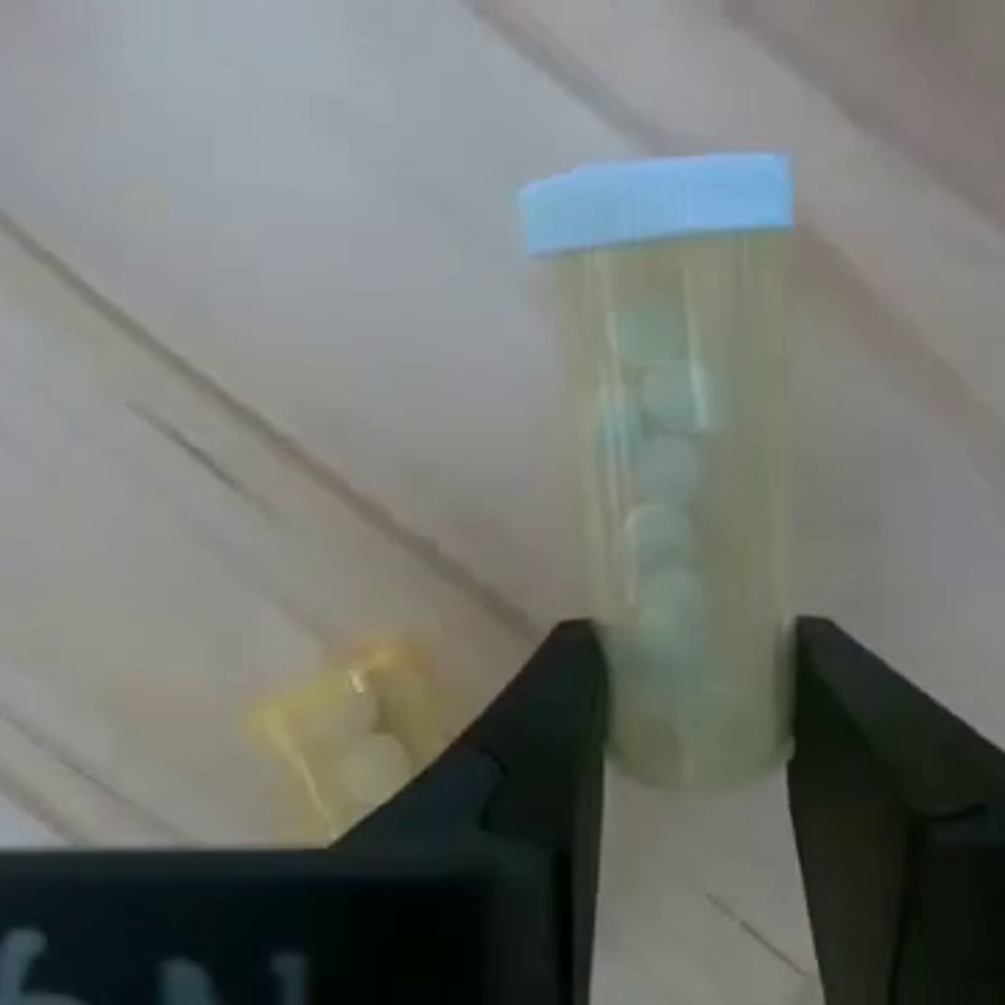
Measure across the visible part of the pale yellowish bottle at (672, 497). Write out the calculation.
Real span ≈ 6.8 cm
Opposite edges: (653, 161), (690, 785)
Span in pixels = sqrt((690 - 653)^2 + (785 - 161)^2) = 625 px
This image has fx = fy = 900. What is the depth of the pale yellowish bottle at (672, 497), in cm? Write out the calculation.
Depth = focal length * real span / span in pixels = 900 * 6.8 / 625 = 9.8 cm
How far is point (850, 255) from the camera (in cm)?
11.3
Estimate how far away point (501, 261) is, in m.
0.12
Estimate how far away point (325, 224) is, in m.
0.12
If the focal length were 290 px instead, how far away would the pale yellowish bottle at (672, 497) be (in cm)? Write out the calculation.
Depth = focal length * real span / span in pixels = 290 * 6.8 / 625 = 3.2 cm
